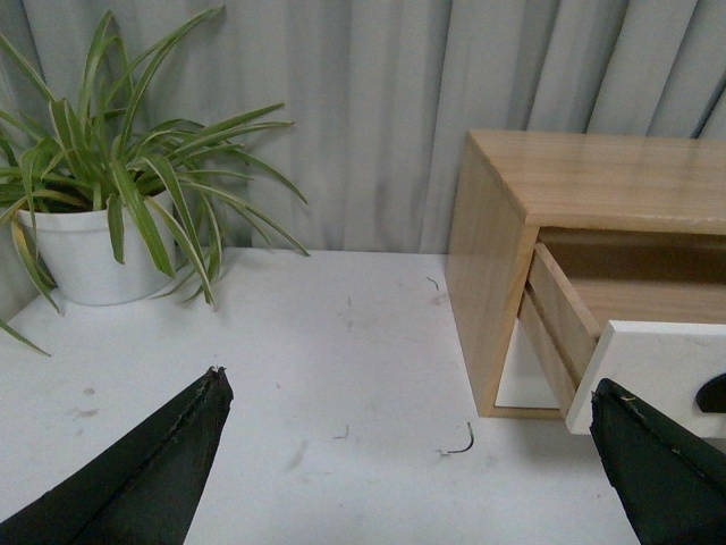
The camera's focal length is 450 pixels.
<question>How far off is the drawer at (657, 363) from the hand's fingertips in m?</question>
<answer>0.195</answer>
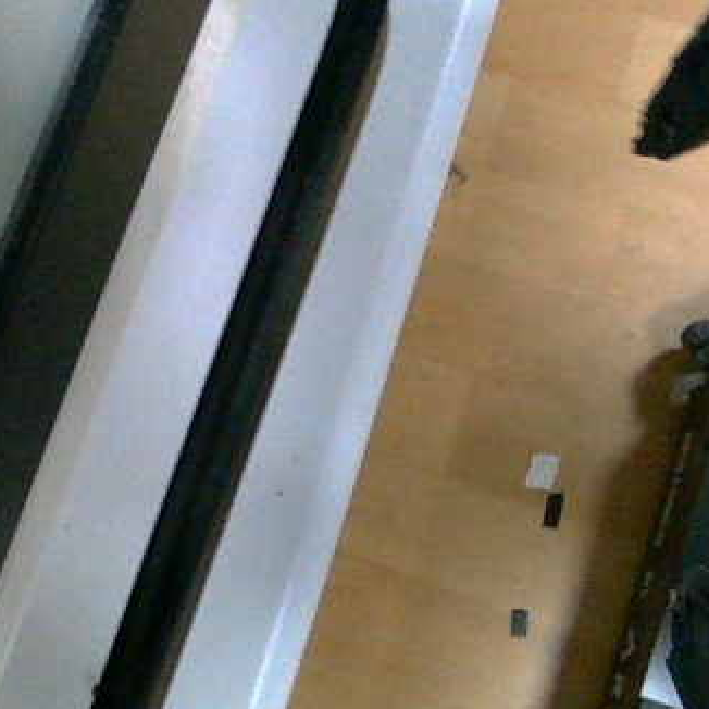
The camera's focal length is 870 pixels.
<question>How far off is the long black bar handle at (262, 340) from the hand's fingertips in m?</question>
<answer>0.026</answer>
